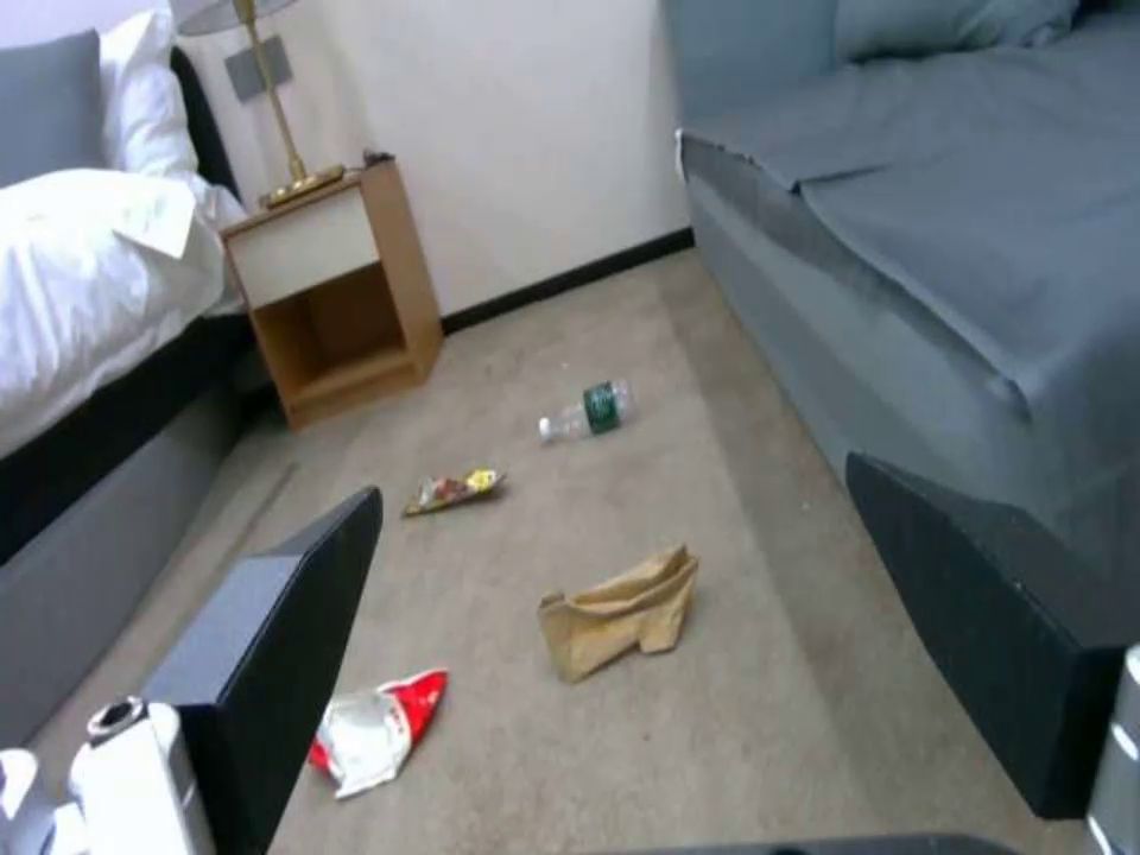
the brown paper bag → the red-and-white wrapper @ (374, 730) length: 293 mm
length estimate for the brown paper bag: 173 mm
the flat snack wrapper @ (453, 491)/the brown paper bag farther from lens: the flat snack wrapper
